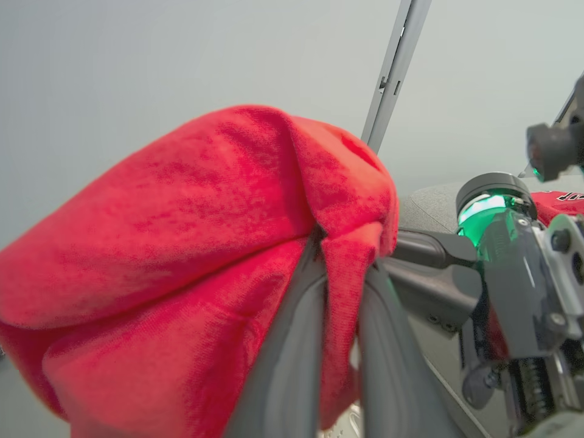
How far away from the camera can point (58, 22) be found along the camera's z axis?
411 mm

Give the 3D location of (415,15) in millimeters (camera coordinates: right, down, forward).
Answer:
(270, -449, 604)

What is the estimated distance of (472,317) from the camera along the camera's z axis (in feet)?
0.34

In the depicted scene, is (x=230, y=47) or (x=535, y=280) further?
(x=230, y=47)

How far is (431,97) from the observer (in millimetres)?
754

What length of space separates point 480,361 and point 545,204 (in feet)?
1.34

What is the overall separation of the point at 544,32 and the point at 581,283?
111.8cm

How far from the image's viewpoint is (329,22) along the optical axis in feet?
1.79

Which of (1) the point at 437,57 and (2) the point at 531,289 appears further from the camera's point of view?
(1) the point at 437,57

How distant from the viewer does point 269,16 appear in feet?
1.65

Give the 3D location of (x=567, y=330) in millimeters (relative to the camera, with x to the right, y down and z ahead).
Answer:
(93, 38, 88)

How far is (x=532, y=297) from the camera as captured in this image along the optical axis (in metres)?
0.09

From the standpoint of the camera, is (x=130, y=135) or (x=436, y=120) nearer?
(x=130, y=135)

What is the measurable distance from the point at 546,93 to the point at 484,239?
4.205 feet

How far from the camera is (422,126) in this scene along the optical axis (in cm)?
80.5

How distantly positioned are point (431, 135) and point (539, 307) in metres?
0.87

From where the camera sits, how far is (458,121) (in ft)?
2.80

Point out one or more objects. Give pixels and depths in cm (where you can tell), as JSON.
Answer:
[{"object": "grey seat", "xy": [428, 203], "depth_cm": 53.0}, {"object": "plain red garment", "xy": [184, 243]}, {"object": "red jersey", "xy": [568, 203], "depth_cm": 35.6}]
